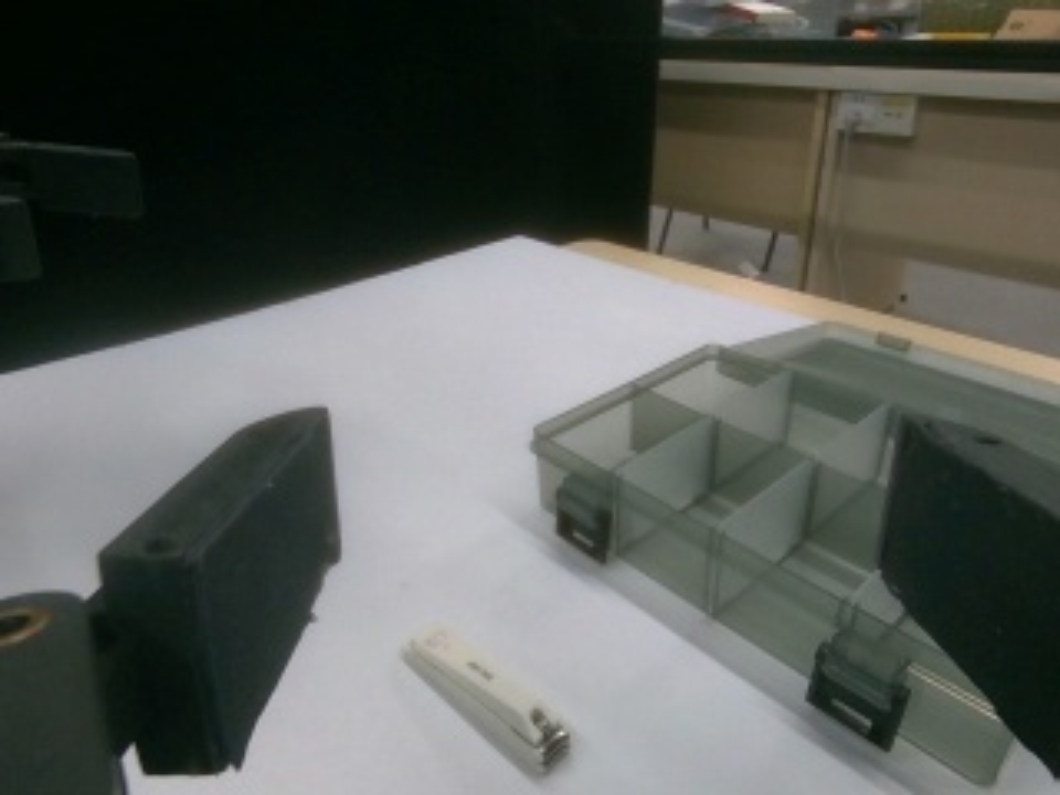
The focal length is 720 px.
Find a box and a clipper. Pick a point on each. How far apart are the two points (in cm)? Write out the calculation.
Box: at (770, 498), depth ≈ 26.3 cm
Clipper: at (488, 700), depth ≈ 22.2 cm
Offset across the image ≈ 11.5 cm
Depth offset = 26.3 - 22.2 = 4.1 cm
Total distance = sqrt(offset across the image^2 + depth offset^2) = sqrt(11.5^2 + 4.1^2) = 12.2 cm
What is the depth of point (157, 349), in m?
0.500
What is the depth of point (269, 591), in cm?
7.4
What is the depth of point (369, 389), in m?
0.439
